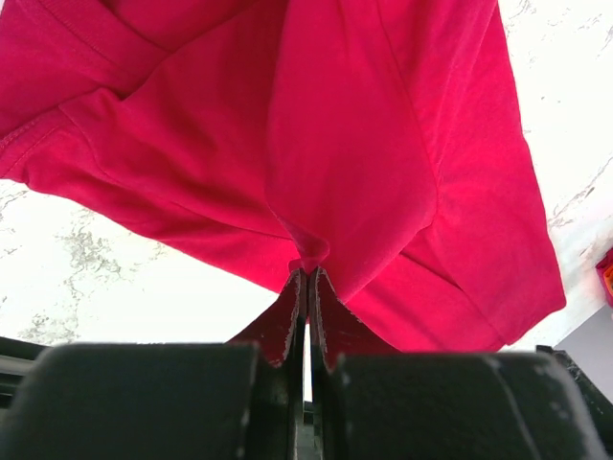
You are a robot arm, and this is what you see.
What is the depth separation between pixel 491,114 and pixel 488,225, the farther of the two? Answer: Relative to pixel 491,114, pixel 488,225 is further back by 3.3 inches.
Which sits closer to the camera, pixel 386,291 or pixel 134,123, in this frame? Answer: Comparing pixel 386,291 and pixel 134,123, the smaller distance from the camera belongs to pixel 134,123.
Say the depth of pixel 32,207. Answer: The camera is separated from pixel 32,207 by 7.2 inches.
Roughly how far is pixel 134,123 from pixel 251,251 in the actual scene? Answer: The 3D distance between pixel 134,123 and pixel 251,251 comes to 4.3 inches.
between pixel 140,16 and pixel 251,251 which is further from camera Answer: Checking pixel 140,16 against pixel 251,251, the farther from the camera turns out to be pixel 251,251.
